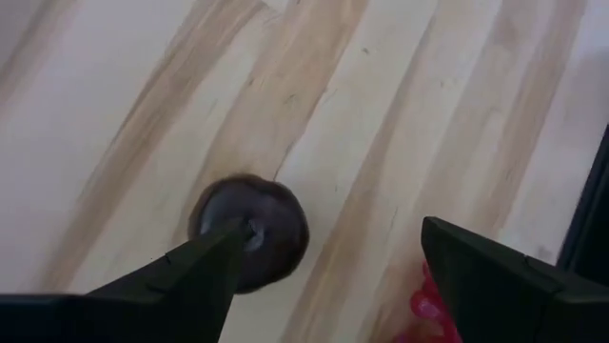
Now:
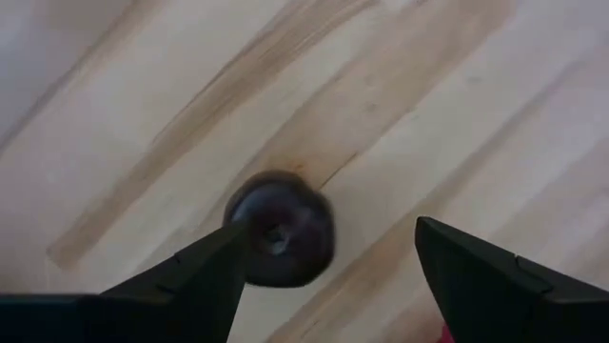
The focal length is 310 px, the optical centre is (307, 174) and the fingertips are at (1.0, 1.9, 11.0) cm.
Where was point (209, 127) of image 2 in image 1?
[143, 158]
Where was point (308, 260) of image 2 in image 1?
[287, 248]
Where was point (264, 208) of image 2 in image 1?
[230, 205]
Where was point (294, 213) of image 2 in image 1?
[260, 206]
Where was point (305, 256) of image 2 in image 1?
[283, 245]
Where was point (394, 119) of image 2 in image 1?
[314, 102]
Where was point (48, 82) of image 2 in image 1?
out of view
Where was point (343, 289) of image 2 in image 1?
[327, 272]
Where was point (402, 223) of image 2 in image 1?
[352, 195]
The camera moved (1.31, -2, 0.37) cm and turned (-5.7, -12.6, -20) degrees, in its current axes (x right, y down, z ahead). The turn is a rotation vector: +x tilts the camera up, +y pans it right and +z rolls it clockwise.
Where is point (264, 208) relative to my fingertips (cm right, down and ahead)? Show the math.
Match in image 1: (230, 205)
Lens distortion: small
Without the rotation = (230, 205) rotated by (5.7, 12.6, 20) degrees = (298, 158)
Shift in y = 158 − 208 = -50 px
Pixels from centre = 158 − 174 = -16 px
Depth = (focal length × move down − pixels from centre × move ahead) ÷ shift = (310 × (-2) − (-16) × 0.37) ÷ (-50) = (-620 − (-5.92)) ÷ (-50) = -614.08 ÷ (-50) = 12.3 cm
Right of the camera = (x − centre x) × depth ÷ focal length = (264 − 307) × 12.3 ÷ 310 = -1.7 cm
Down from the camera = (y − centre y) × depth ÷ focal length = (208 − 174) × 12.3 ÷ 310 = 1.3 cm
From the fingertips = (right, down, depth) − fingertips = (-1.7, 1.3, 12.3) − (1.0, 1.9, 11.0) = (-2.7, -0.6, 1.3) cm
Would closing now pinch that exact spot? maybe
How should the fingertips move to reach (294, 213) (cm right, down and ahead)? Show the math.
Match in image 1: (260, 206)
Lens distortion: small
Without the rotation = (260, 206) rotated by (5.7, 12.6, 20) degrees = (325, 169)
Shift in y = 169 − 213 = -44 px
Pixels from centre = 169 − 174 = -5 px
Depth = (focal length × move down − pixels from centre × move ahead) ÷ shift = (310 × (-2) − (-5) × 0.37) ÷ (-44) = (-620 − (-1.85)) ÷ (-44) = -618.15 ÷ (-44) = 14.0 cm
Right of the camera = (x − centre x) × depth ÷ focal length = (294 − 307) × 14.0 ÷ 310 = -0.6 cm
Down from the camera = (y − centre y) × depth ÷ focal length = (213 − 174) × 14.0 ÷ 310 = 1.8 cm
From the fingertips = (right, down, depth) − fingertips = (-0.6, 1.8, 14.0) − (1.0, 1.9, 11.0) = (-1.6, -0.1, 3.0) cm
Would closing now pinch that exact spot? no
